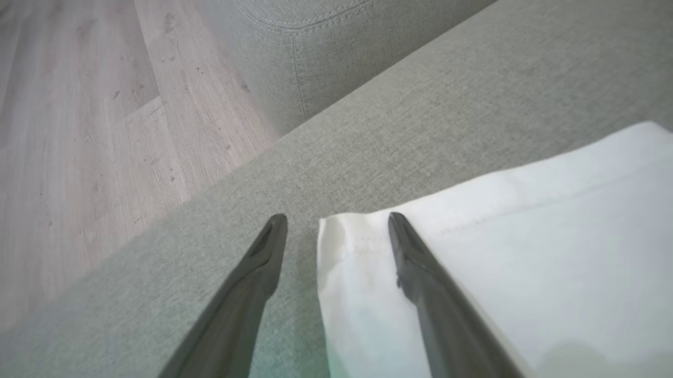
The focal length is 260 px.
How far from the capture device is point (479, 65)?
5.29 inches

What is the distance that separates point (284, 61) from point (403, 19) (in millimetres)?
120

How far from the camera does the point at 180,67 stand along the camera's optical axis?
2.621ft

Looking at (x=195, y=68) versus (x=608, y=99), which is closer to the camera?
(x=608, y=99)

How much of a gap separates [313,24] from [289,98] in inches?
3.04

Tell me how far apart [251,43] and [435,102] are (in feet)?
0.751

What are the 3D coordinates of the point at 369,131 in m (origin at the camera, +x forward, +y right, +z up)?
(0.135, 0.018, 0.036)

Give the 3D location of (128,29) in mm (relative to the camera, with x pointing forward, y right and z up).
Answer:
(973, -824, 679)

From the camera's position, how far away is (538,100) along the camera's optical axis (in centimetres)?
11.3

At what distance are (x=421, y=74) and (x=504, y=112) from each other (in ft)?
0.172

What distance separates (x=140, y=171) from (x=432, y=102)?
780mm

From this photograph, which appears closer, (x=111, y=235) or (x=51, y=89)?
(x=111, y=235)

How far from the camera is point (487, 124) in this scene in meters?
0.115

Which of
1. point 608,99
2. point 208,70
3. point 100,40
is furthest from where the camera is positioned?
point 100,40

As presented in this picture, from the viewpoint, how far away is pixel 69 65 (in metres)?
0.981

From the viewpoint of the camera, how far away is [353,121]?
145 millimetres

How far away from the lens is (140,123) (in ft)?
2.431

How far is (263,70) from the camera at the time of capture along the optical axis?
0.278 meters

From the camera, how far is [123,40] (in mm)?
951

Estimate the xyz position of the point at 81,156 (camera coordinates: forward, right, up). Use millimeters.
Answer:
(744, -770, 131)

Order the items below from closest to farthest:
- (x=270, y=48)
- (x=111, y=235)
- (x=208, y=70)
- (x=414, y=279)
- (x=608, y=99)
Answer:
(x=414, y=279)
(x=608, y=99)
(x=270, y=48)
(x=111, y=235)
(x=208, y=70)

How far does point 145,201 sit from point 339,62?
62.3cm

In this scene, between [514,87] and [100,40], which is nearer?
[514,87]
